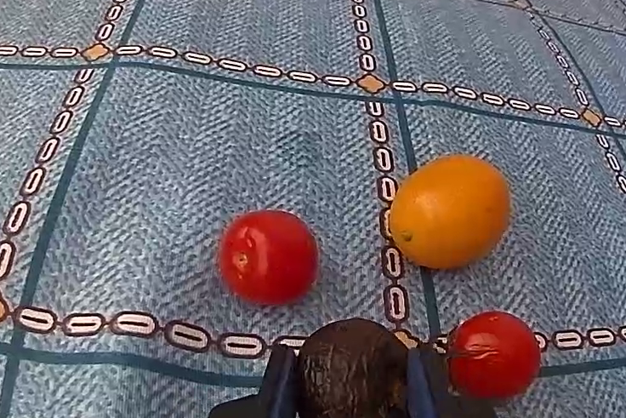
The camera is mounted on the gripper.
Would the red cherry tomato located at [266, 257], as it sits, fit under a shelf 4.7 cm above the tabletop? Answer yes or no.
yes
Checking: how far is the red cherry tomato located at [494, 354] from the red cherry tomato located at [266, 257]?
approx. 6.9 cm
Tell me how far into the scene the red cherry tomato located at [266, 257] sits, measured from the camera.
approx. 14.2 cm
